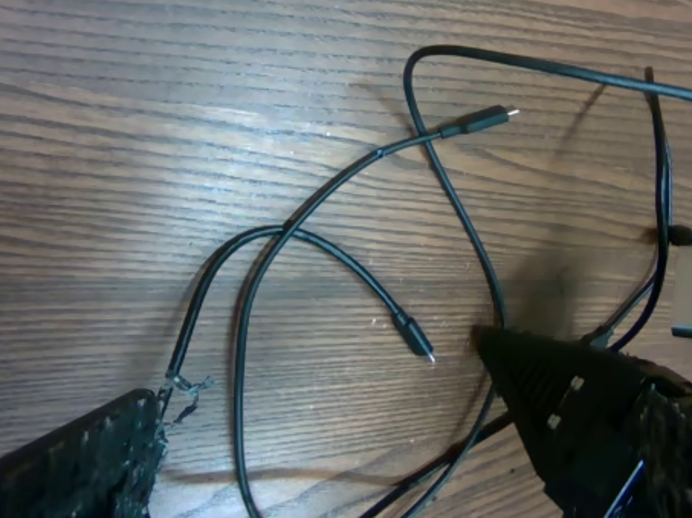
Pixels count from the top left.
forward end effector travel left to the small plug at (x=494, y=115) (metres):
0.205
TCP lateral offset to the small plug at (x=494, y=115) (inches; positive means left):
-1.8
